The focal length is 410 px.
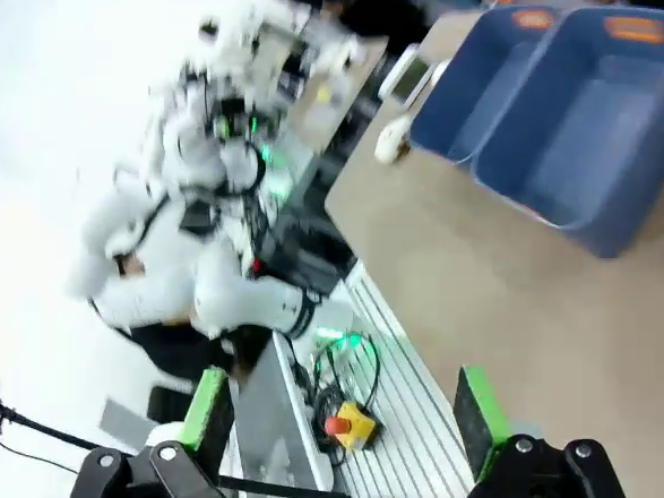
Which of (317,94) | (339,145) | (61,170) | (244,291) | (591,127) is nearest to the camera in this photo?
(591,127)

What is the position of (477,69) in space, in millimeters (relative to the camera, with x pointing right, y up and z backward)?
(248, 307, -624)

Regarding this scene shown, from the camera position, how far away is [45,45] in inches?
127.98

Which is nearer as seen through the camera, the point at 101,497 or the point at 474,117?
the point at 101,497

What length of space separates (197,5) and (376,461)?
4471 millimetres

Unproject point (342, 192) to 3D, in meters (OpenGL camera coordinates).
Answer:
(0.026, 0.145, -1.052)

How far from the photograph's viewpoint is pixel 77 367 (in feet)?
7.787

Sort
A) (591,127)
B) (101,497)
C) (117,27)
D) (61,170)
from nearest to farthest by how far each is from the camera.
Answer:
(101,497) → (591,127) → (117,27) → (61,170)

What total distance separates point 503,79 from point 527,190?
0.810 ft

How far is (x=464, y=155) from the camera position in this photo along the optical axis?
0.648 metres

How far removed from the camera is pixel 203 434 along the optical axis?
0.323ft

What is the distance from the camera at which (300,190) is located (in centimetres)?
214.3

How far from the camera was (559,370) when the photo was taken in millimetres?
374

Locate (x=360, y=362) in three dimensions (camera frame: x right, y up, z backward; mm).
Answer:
(68, -273, -961)

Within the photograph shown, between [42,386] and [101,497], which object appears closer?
[101,497]

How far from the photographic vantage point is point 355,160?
1047 millimetres

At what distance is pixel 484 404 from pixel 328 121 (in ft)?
6.856

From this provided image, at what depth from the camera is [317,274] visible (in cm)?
264.3

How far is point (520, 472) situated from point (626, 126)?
0.472 m

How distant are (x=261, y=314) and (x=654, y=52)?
36.55 inches

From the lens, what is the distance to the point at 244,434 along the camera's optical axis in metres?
1.236

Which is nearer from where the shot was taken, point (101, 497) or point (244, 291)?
point (101, 497)

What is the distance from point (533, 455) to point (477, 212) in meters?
0.529
